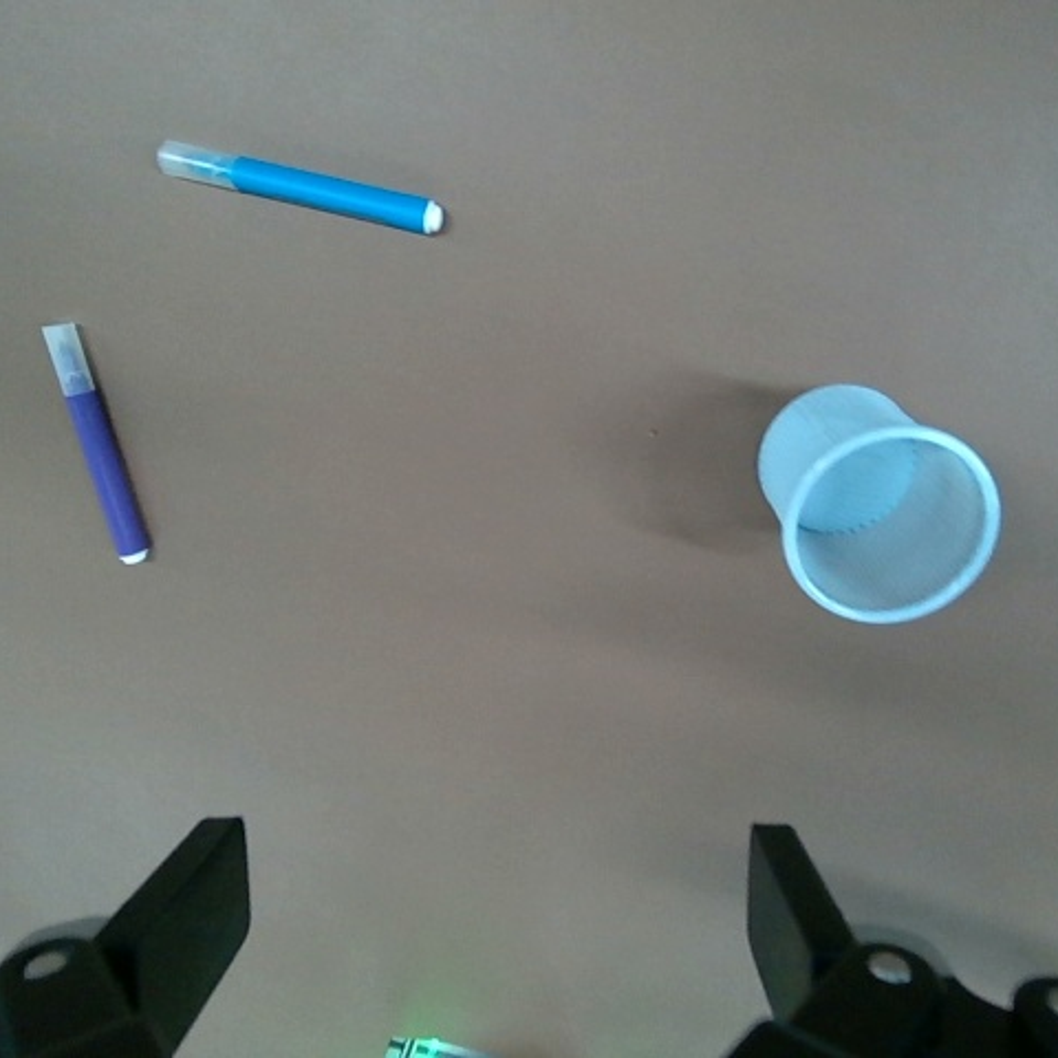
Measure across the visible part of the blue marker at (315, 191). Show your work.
True span ≈ 14.1 cm
Endpoints: (156, 155), (446, 221)
Span in pixels = √((446 − 156)² + (221 − 155)²) = 297 px
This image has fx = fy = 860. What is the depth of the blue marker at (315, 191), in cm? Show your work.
Distance from the camera = focal length × true span ÷ span in pixels = 860 × 14.1 ÷ 297 = 40.8 cm
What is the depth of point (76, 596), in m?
0.50
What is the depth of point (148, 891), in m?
0.12
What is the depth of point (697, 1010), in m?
0.61
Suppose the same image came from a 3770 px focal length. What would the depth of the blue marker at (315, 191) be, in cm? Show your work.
Distance from the camera = focal length × true span ÷ span in pixels = 3770 × 14.1 ÷ 297 = 179.0 cm
